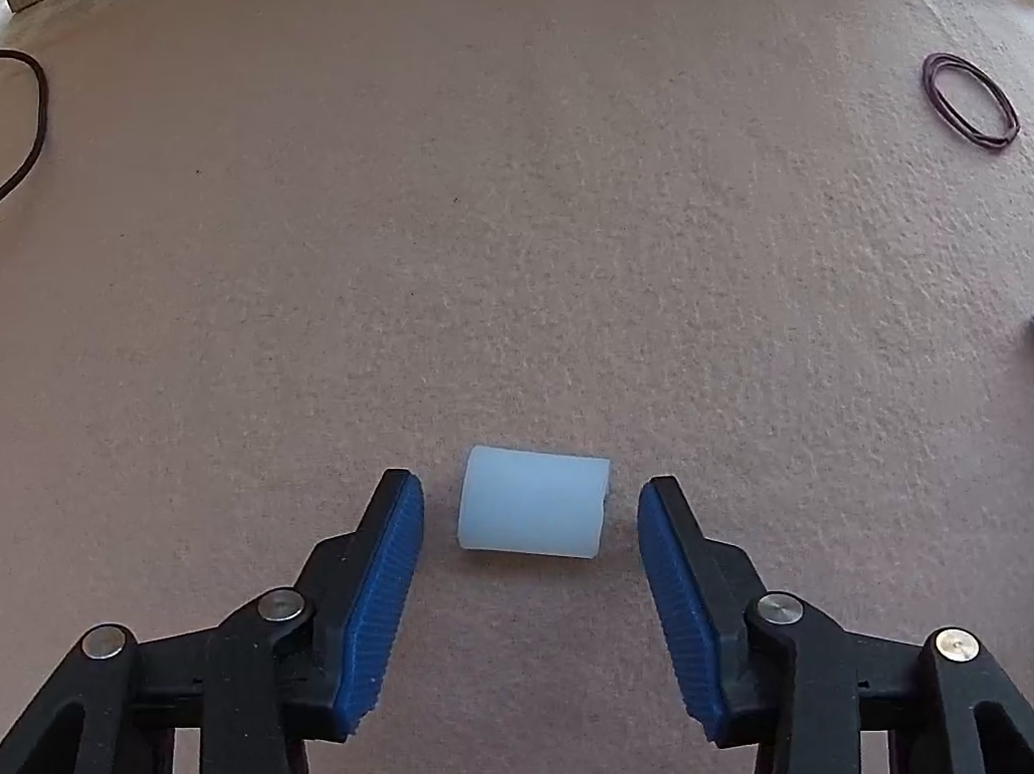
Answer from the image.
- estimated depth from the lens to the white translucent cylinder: 0.117 m
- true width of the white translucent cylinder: 0.028 m
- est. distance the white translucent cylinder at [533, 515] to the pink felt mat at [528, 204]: 0.083 m
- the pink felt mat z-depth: 0.162 m
